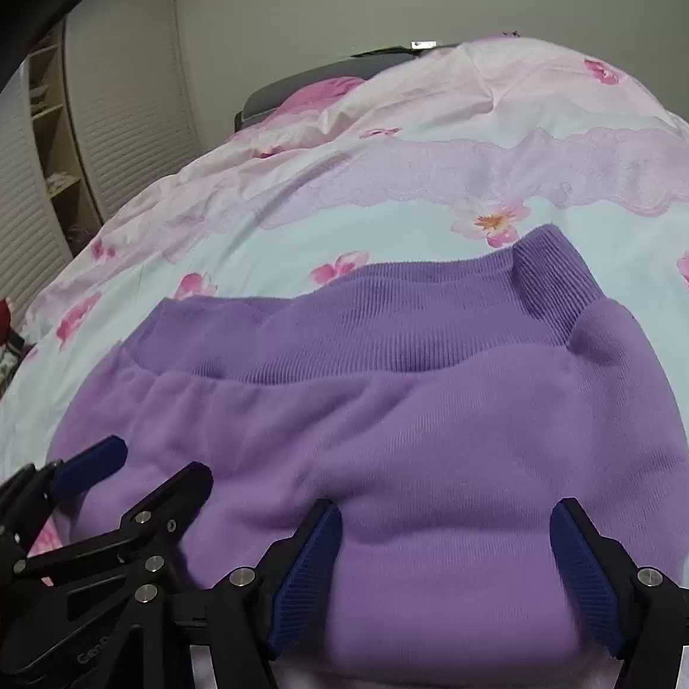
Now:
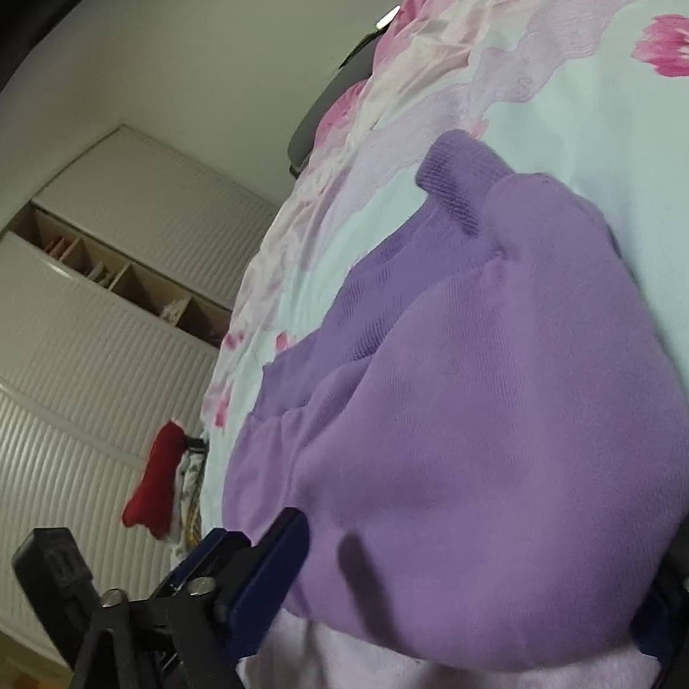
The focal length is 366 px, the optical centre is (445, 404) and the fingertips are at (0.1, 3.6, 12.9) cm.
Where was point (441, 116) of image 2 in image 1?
[476, 171]
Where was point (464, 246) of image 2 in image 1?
[523, 317]
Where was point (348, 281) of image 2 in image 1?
[369, 276]
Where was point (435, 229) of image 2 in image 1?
[491, 286]
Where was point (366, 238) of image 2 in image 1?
[365, 239]
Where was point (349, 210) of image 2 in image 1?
[344, 199]
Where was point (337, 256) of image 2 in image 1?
[317, 235]
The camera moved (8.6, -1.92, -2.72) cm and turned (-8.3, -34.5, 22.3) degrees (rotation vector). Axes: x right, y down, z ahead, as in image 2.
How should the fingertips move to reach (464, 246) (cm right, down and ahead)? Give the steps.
Match in image 1: (523, 317)
Lens distortion: small
Corrected for the turn = (523, 317) rotated by (8.3, 34.5, -22.3) degrees = (758, 123)
Disparity in x = 758 - 464 = 294 px
Pixels from centre = 758 - 445 = 313 px
Depth = (focal length · move right - pixels from centre · move ahead) / disparity = (366 · 8.6 - 313 · (-2.72)) / 294 = (3147.6 - (-851.36)) / 294 = 3998.96 / 294 = 13.6 cm
Right of the camera ≈ 0.8 cm
Down from the camera ≈ -6.3 cm
From the fingertips = (right, down, depth) - fingertips = (0.8, -6.3, 13.6) - (0.1, 3.6, 12.9) = (0.7, -9.9, 0.7) cm
Would closing now pinch that exact spot? no
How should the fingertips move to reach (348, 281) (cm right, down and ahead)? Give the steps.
Match in image 1: (369, 276)
Lens distortion: small
Corrected for the turn = (369, 276) rotated by (8.3, 34.5, -22.3) degrees = (535, 207)
Disparity in x = 535 - 348 = 187 px
Pixels from centre = 535 - 445 = 90 px
Depth = (focal length · move right - pixels from centre · move ahead) / disparity = (366 · 8.6 - 90 · (-2.72)) / 187 = (3147.6 - (-244.8)) / 187 = 3392.4 / 187 = 18.1 cm
Right of the camera ≈ -5.1 cm
Down from the camera ≈ -6.5 cm
From the fingertips = (right, down, depth) - fingertips = (-5.1, -6.5, 18.1) - (0.1, 3.6, 12.9) = (-5.2, -10.1, 5.2) cm
Would closing now pinch that exact spot? no
